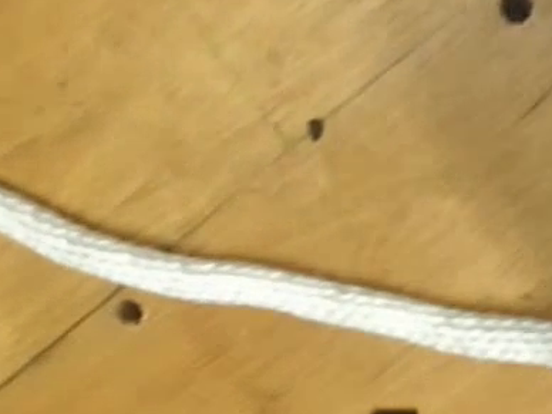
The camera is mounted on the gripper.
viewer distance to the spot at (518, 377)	31.1 cm
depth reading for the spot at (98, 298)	36.3 cm
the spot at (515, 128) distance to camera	29.9 cm
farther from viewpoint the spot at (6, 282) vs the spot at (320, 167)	the spot at (6, 282)
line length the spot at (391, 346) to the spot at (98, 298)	10.0 cm
